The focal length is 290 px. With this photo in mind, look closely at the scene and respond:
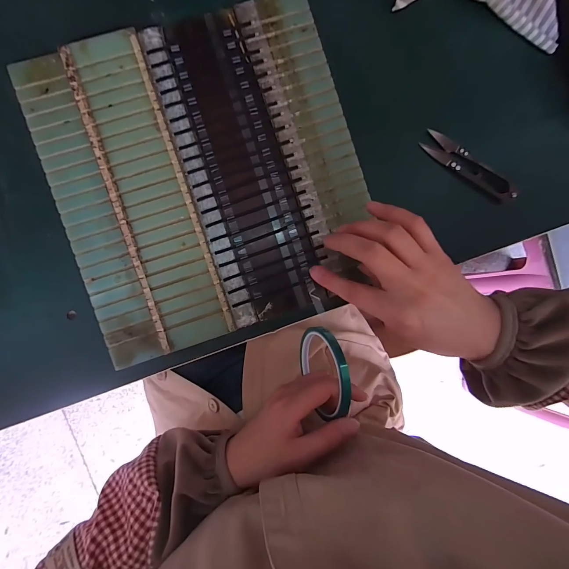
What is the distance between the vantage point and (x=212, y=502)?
240 millimetres

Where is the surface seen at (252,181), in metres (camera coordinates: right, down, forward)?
(-0.028, -0.092, 0.260)

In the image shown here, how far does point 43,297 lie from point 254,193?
0.205 metres

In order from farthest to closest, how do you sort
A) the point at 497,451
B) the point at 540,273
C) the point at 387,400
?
the point at 497,451, the point at 540,273, the point at 387,400

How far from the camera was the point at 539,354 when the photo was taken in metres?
0.205

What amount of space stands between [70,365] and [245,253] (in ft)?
0.592

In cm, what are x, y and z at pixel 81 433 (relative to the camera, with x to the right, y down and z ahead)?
(-66.4, 48.8, 95.8)

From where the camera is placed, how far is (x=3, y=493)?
943 mm

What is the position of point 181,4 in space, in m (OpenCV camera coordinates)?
(-0.091, -0.247, 0.258)

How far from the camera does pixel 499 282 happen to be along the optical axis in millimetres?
758

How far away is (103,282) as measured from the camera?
0.253 m

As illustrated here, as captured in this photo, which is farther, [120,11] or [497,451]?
[497,451]

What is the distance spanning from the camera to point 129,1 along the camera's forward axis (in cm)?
25.8

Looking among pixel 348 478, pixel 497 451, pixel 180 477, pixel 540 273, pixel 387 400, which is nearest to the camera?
pixel 348 478

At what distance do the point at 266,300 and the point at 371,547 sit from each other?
17.7cm

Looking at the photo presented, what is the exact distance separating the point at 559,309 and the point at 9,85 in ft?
1.530

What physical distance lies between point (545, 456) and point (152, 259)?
159.9 cm

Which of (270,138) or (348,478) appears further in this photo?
(270,138)

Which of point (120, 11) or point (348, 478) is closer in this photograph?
point (348, 478)

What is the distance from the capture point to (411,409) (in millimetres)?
1612

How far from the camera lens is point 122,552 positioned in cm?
24.0

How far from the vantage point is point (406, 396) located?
1609 mm

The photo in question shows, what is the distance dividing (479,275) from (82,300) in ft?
2.957
